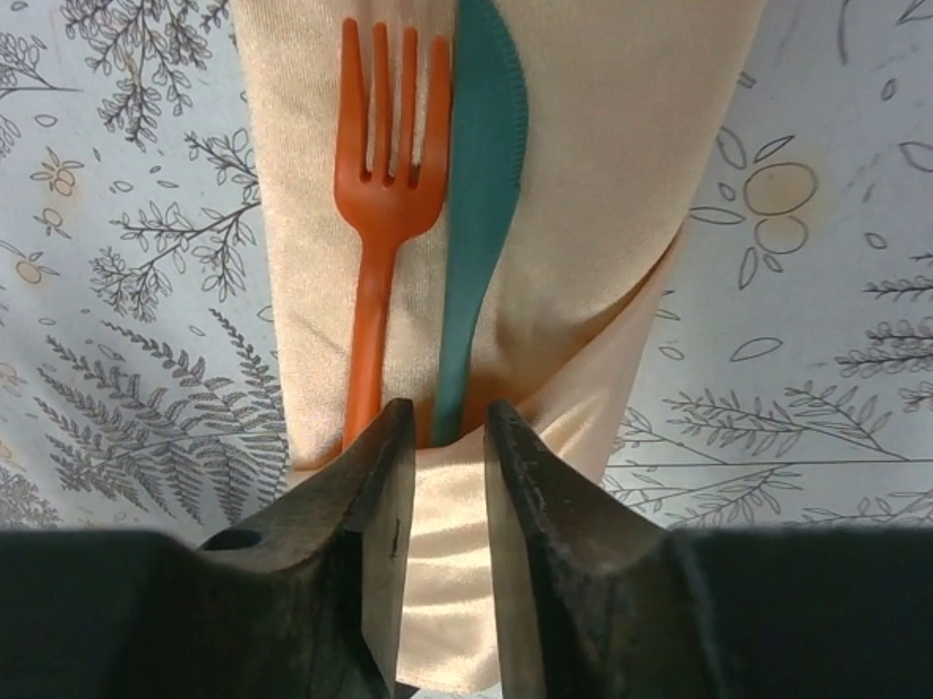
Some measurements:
- Still short of the cloth located at (x=629, y=16) after the jaws advance 6.9 centimetres straight ahead? Reply YES or NO.
- NO.
- Left or right: where is the cloth located at (x=629, y=16) relative to the jaws?
- Right.
